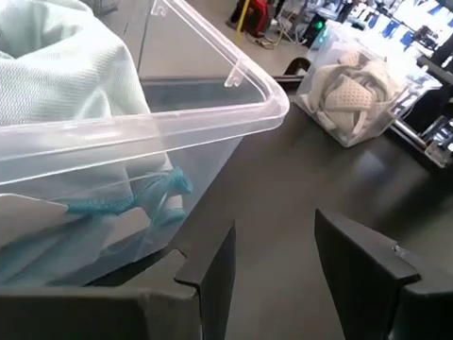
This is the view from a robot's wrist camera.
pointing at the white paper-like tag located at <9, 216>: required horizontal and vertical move Slide 9.1 cm left and 0.6 cm up.
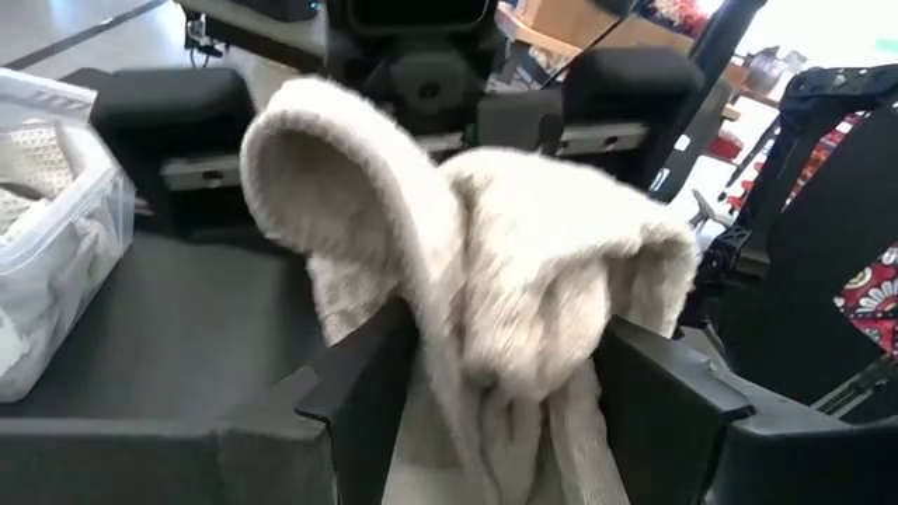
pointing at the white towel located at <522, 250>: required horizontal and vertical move Slide 0.3 cm right and 2.8 cm up.
